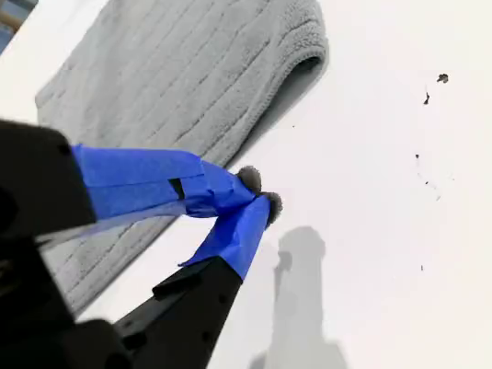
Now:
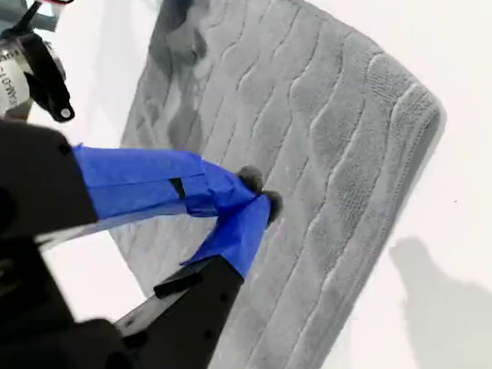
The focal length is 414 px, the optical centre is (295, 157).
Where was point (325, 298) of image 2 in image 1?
hidden
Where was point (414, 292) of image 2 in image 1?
hidden
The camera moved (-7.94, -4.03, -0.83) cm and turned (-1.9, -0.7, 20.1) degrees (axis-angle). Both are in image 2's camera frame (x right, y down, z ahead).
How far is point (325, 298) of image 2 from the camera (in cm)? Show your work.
Match in image 1: hidden, so can't triangulate
Depth ≈ 23.3 cm
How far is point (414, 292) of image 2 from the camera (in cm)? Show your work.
Match in image 1: hidden, so can't triangulate
Depth ≈ 20.3 cm
